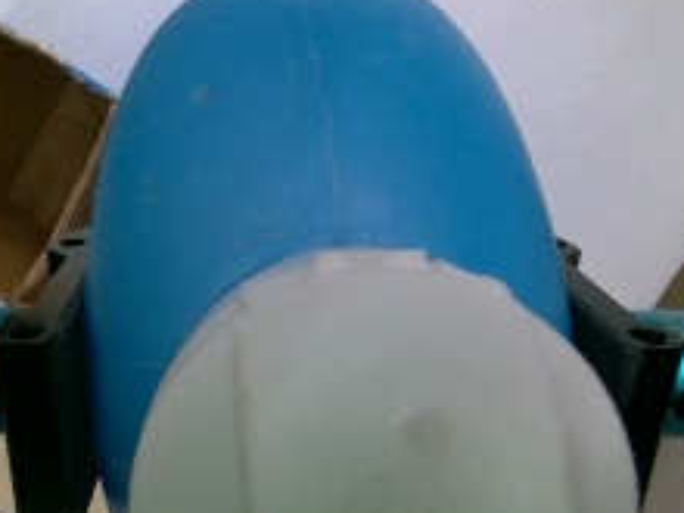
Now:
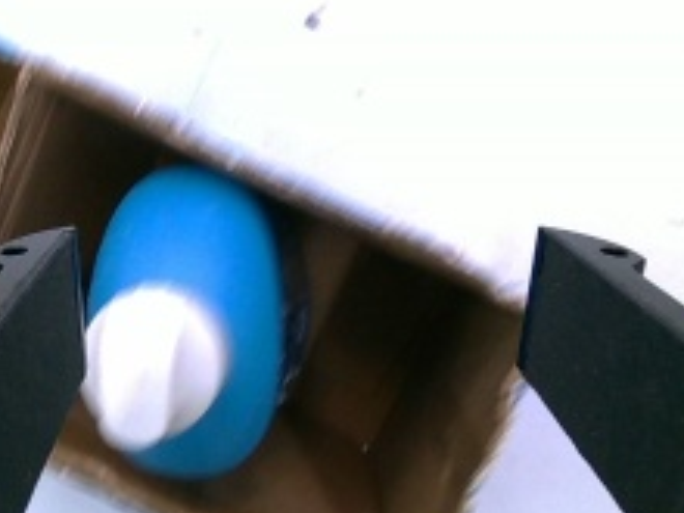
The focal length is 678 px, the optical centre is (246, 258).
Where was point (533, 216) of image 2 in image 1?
hidden
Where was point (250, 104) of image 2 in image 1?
hidden
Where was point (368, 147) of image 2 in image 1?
hidden
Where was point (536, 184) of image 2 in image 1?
hidden
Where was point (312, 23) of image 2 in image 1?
hidden
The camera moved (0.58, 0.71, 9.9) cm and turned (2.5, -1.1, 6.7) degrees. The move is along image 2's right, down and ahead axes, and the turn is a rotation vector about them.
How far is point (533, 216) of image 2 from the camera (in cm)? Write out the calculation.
Same point in image 1: hidden, so can't triangulate
Estimated depth ≈ 32.3 cm
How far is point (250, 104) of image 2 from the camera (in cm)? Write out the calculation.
Same point in image 1: hidden, so can't triangulate
Estimated depth ≈ 34.1 cm
